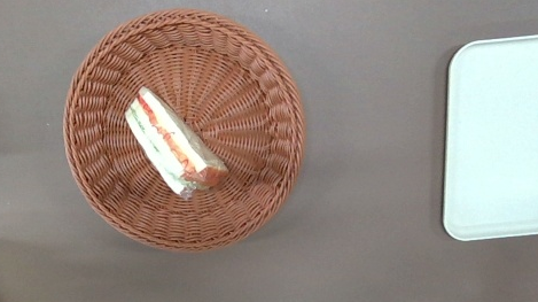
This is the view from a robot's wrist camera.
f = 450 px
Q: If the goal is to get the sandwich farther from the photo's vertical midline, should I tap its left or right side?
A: Right
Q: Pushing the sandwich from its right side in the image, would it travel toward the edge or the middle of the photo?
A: The edge
